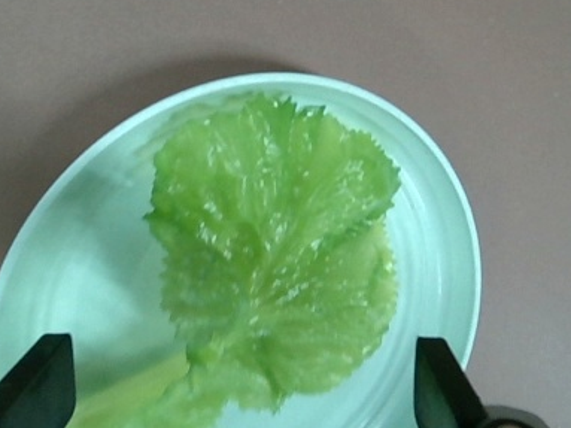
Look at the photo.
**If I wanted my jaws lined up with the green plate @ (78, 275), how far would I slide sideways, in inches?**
Close to 2.3 inches to the left.

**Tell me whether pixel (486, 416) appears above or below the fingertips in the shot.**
In the shot, pixel (486, 416) is below the fingertips.

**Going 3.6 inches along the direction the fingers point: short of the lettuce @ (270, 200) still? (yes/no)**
No.

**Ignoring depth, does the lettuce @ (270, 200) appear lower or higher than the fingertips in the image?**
The lettuce @ (270, 200) is higher in the image.

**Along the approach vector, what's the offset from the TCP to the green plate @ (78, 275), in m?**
0.036 metres ahead.

